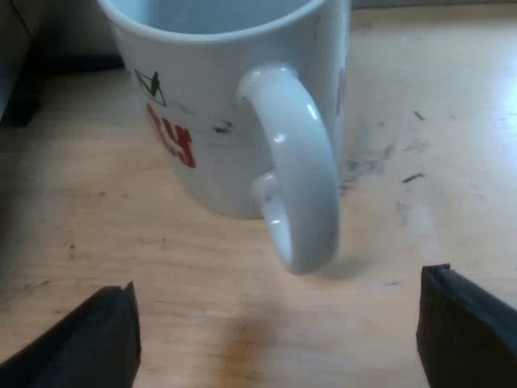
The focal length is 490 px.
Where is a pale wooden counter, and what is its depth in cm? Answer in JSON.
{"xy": [161, 267], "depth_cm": 20.6}
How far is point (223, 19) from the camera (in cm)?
19.4
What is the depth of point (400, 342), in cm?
18.1
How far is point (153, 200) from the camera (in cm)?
22.5
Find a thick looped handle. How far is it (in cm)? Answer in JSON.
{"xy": [300, 174], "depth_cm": 13.0}
